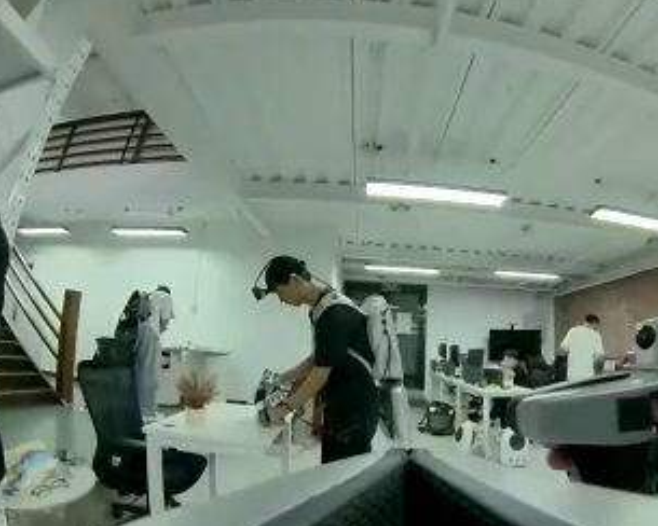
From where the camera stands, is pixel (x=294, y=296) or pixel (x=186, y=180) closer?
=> Pixel (x=294, y=296).
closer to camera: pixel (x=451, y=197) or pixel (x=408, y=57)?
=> Pixel (x=408, y=57).
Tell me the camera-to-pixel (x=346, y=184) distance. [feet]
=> 11.2ft.
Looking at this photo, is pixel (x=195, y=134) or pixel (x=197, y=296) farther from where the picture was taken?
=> Pixel (x=197, y=296).
